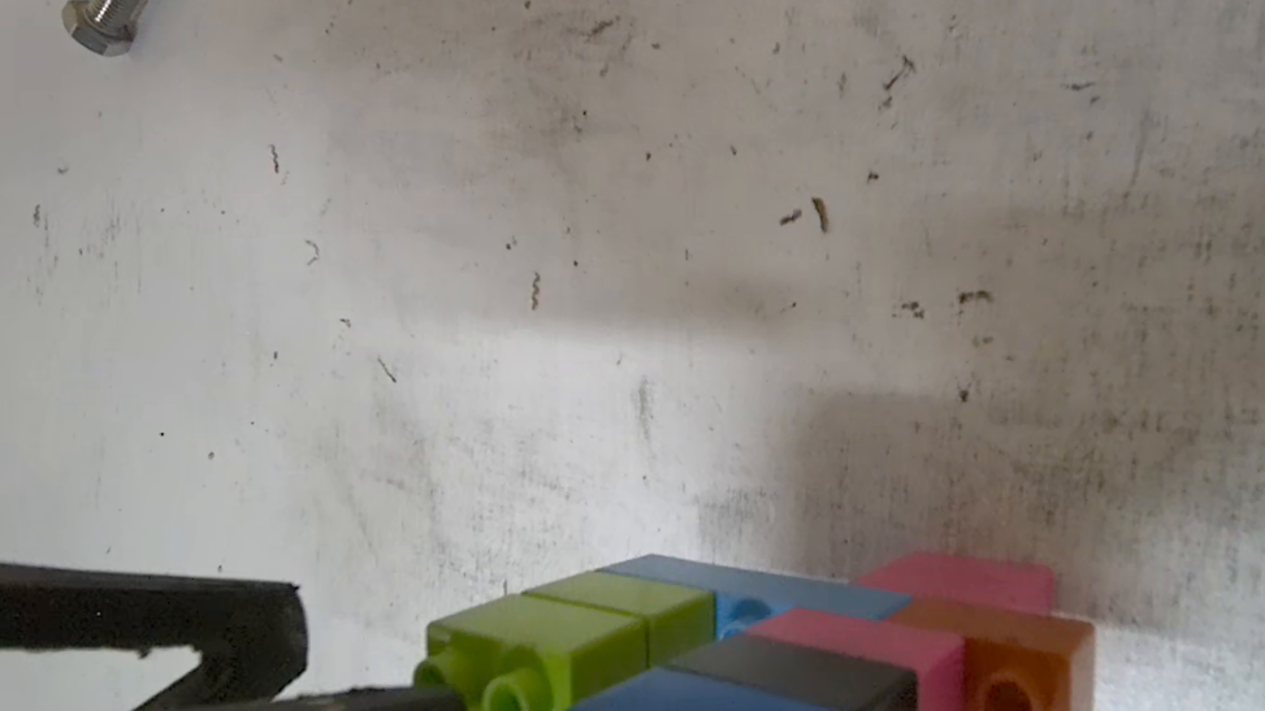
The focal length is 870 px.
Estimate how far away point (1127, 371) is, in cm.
18.0
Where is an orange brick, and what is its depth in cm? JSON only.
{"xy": [1032, 657], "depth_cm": 13.7}
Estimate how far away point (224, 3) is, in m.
0.348
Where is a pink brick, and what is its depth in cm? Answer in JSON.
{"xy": [1006, 576], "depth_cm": 18.4}
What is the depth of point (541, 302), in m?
0.261
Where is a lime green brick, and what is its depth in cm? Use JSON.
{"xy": [678, 608], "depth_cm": 16.9}
